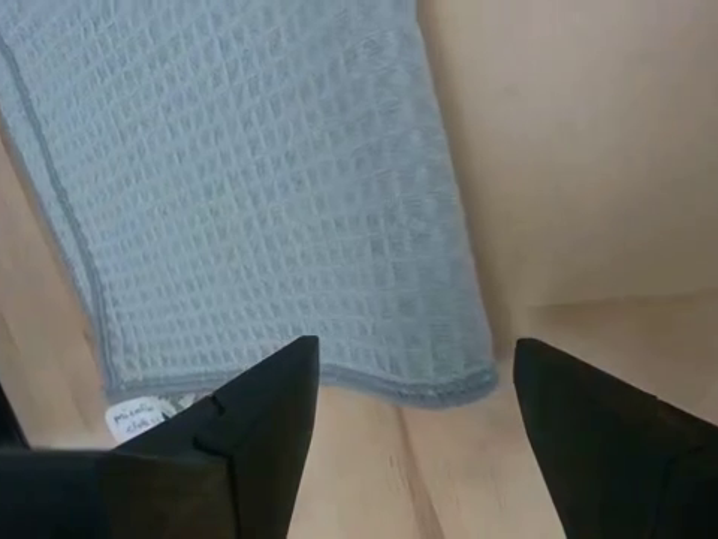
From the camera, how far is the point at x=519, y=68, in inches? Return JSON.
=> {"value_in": 4.3}
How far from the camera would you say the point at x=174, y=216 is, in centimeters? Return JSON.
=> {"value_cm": 18.9}
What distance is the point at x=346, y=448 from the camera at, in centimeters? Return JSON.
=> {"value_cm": 17.8}
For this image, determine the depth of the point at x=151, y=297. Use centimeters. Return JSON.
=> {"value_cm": 21.5}
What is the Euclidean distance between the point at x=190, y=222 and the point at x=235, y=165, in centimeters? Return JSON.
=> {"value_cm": 3.5}
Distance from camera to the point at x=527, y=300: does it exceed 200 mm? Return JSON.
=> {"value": false}
